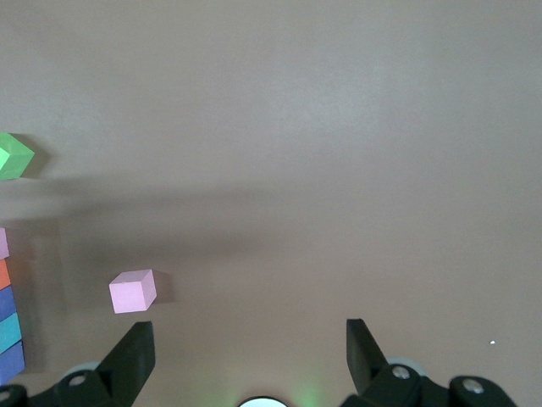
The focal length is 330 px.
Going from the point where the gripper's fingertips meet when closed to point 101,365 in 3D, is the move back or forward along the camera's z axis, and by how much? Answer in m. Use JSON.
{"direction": "back", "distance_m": 0.051}

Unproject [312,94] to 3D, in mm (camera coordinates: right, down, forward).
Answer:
(72, -200, 594)

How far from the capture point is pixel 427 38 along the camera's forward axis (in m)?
0.573

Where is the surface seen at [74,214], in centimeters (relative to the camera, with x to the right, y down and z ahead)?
(-39.3, 2.0, 64.2)

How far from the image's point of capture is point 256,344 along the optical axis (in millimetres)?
690

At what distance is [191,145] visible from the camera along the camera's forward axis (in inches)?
24.17

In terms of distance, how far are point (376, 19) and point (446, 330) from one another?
62.3cm

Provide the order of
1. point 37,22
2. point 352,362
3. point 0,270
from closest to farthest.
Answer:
point 352,362 → point 37,22 → point 0,270

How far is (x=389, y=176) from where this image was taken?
2.034 feet

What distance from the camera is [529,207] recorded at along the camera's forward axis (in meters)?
0.627

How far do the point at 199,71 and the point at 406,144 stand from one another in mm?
402

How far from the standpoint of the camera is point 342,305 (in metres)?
0.671

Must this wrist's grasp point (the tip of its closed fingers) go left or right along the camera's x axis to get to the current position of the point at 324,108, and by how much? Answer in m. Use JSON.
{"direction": "right", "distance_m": 0.105}

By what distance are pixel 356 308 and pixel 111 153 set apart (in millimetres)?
572

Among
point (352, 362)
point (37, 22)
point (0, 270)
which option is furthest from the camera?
point (0, 270)

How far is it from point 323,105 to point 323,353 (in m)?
0.504

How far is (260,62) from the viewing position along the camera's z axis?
58.4cm

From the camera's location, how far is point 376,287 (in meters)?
0.662

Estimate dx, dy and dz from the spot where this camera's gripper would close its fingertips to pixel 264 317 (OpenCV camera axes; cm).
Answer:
(-0.7, 17.3, 51.4)

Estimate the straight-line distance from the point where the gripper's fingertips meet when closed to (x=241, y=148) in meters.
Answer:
0.482

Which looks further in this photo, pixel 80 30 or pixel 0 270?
pixel 0 270

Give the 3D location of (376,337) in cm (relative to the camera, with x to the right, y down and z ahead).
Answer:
(21.6, 27.9, 68.3)

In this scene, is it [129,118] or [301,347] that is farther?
[301,347]

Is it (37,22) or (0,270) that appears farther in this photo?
(0,270)

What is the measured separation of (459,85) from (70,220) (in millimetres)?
780

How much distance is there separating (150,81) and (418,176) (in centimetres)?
52.9

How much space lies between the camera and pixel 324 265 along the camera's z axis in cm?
65.5
